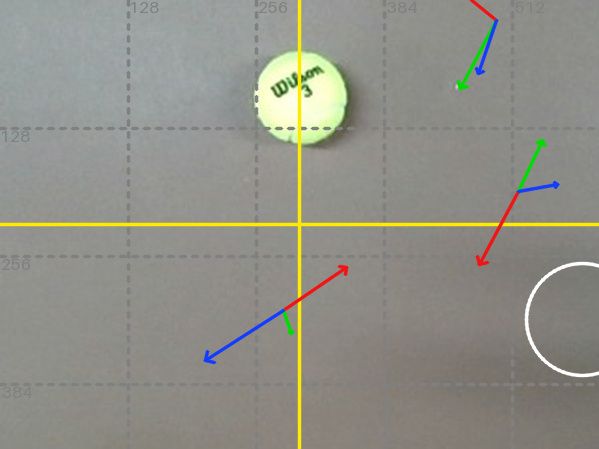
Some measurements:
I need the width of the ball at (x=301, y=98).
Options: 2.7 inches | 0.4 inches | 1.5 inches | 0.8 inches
2.7 inches
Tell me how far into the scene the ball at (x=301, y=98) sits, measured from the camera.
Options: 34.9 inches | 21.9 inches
21.9 inches
